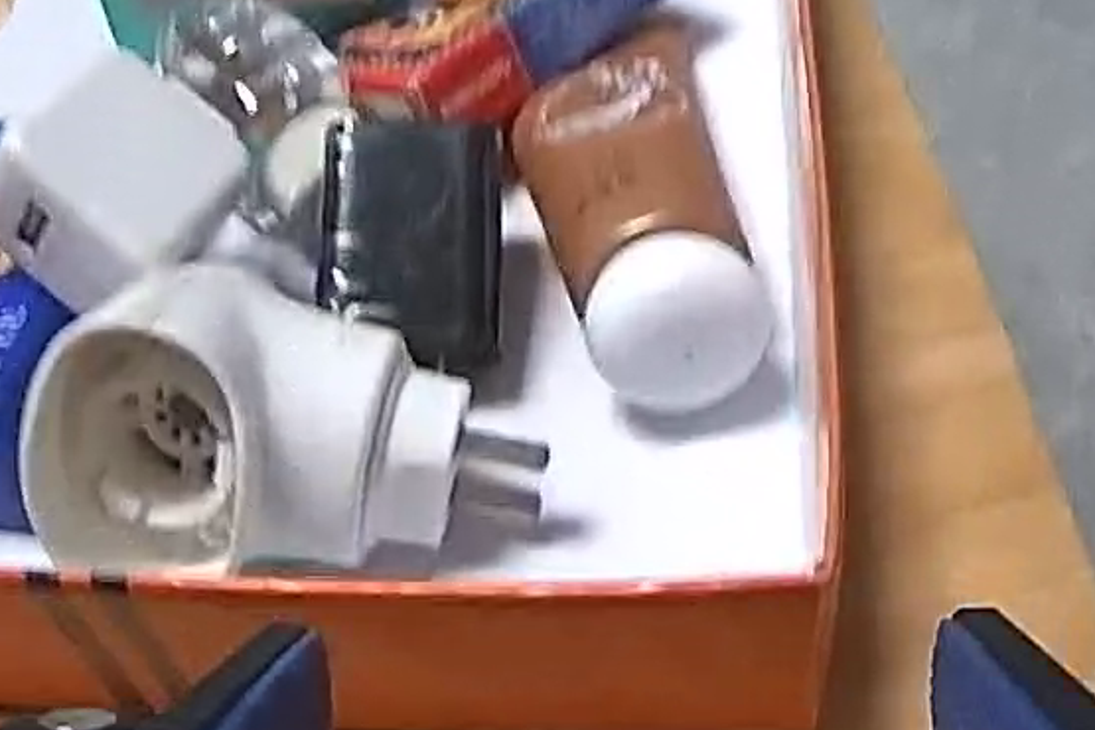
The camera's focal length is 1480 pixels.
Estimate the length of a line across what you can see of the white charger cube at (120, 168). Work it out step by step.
True size ~ 4.6 cm
Edges: (31, 271), (188, 90)
Size in pixels = sqrt((188 - 31)**2 + (271 - 90)**2) = 240 px
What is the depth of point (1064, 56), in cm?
99.7
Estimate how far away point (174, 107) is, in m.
0.272
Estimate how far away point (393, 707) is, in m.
0.228
